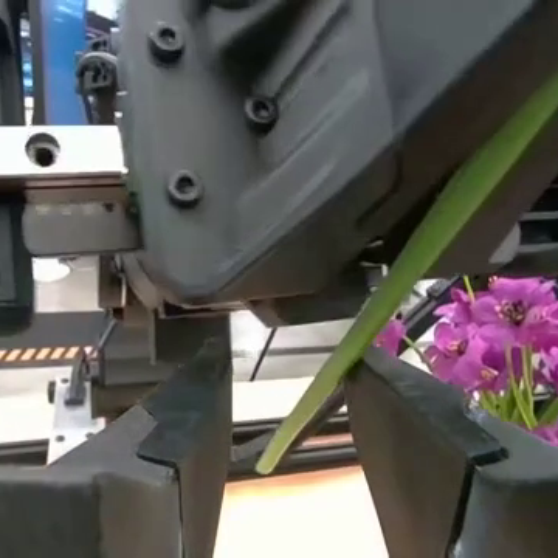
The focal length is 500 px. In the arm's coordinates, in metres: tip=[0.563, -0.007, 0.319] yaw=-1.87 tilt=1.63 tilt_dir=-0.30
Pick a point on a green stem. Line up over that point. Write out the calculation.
Green stem: at (482, 171)
Spot straight below the gripper: (288, 398)
Error right in the picture ≈ 0.018 m
Error up in the picture ≈ -0.035 m, ignoring height (the point only appears above the landing spot because of the viewpoint)
Picture right, in the arm's axes = (cos(yaw), sin(yaw)) = (cos(-1.87), sin(-1.87)) = (-0.295, -0.956)
Picture up, in the arm's axes = (-sin(yaw), cos(yaw)) = (0.956, -0.295)
Move = error right × picture right + error up × picture up = 0.018 × (-0.295, -0.956) + (-0.035) × (0.956, -0.295) = (-0.039, -0.007) m
Goal = tip + move = (0.563, -0.007) + (-0.039, -0.007) = (0.524, -0.014) m
Distance to move = √((-0.039)² + (-0.007)²) = 0.040 m
Lined up to begin with (within 0.02 m)? 0.040 ≥ 0.02, so no
